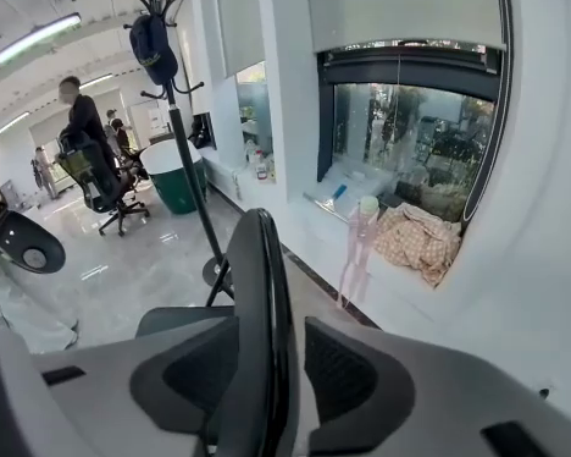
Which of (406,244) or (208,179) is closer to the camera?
(406,244)

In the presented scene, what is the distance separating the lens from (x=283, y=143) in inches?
32.35

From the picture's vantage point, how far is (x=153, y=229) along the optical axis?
5.372 ft

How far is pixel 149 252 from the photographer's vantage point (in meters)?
1.36

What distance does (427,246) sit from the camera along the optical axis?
0.53 m

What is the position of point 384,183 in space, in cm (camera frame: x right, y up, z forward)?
(49.6, 22.0, 85.8)

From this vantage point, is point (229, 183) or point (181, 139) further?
point (229, 183)

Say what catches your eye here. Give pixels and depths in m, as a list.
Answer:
- coat stand [173,120]: 0.628 m

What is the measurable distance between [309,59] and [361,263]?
94.2 cm

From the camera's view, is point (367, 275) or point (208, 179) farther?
point (208, 179)

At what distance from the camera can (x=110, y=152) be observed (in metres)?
1.32

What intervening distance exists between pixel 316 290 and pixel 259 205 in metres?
0.71

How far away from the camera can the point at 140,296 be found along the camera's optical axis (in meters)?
1.01

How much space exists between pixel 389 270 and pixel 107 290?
1.82 m

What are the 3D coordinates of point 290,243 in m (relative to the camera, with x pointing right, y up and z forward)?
(0.036, -0.097, 1.175)

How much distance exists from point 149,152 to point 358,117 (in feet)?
7.95

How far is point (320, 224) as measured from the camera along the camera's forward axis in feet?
2.96

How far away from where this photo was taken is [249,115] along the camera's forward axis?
65.87 inches
